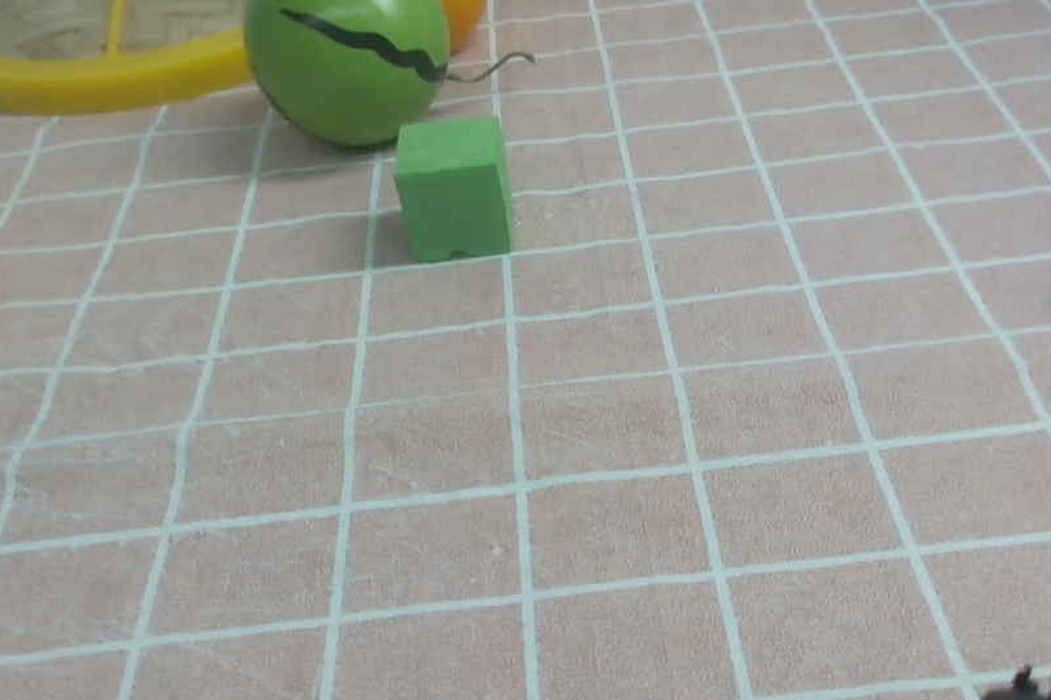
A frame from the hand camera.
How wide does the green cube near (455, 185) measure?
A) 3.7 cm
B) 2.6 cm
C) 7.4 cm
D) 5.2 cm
A) 3.7 cm
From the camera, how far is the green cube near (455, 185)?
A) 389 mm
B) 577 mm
A) 389 mm
